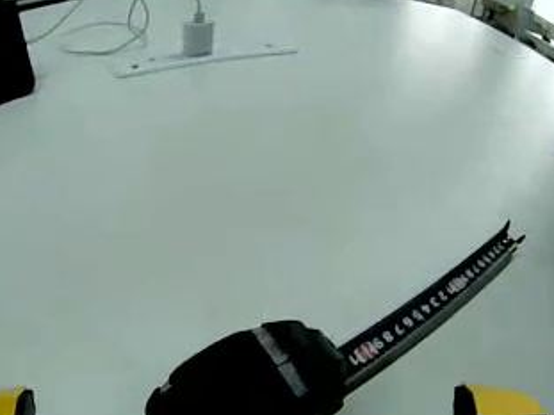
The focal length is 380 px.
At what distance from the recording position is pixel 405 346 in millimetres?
222

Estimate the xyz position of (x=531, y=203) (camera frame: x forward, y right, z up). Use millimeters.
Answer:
(377, 301, 4)

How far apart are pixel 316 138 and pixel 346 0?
35.15 inches

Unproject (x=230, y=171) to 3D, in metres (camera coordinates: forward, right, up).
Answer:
(0.335, -0.041, 0.031)

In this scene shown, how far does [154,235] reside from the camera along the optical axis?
0.268m

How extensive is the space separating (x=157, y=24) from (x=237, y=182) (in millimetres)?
496

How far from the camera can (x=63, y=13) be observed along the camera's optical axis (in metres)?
0.697

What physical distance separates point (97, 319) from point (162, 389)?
11.0 centimetres

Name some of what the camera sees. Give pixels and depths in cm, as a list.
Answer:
- case (246, 405): 11.5 cm

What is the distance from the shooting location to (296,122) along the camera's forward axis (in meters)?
0.416

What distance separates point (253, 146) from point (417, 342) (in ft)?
0.769

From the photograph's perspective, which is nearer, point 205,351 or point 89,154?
point 205,351

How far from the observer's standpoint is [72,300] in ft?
0.711

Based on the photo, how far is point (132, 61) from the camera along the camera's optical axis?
1.622ft

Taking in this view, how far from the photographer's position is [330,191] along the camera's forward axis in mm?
334

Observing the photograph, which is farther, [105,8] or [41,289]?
[105,8]

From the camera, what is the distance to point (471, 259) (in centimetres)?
27.8

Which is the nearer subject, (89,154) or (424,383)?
(424,383)
